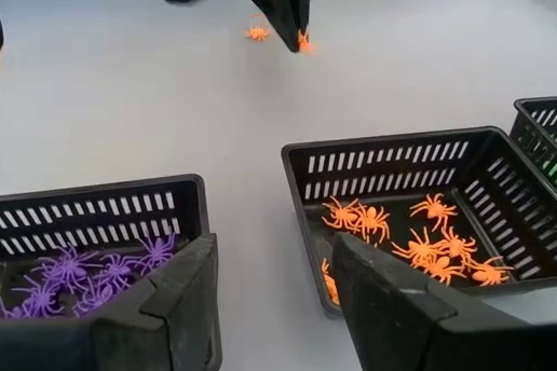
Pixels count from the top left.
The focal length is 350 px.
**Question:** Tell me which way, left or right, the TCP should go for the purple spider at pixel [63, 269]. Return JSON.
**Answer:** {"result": "left"}

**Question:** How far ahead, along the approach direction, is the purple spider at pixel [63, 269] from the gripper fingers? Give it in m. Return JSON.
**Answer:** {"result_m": 0.099}

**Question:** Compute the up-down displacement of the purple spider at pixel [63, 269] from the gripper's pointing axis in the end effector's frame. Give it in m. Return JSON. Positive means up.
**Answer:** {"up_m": -0.069}

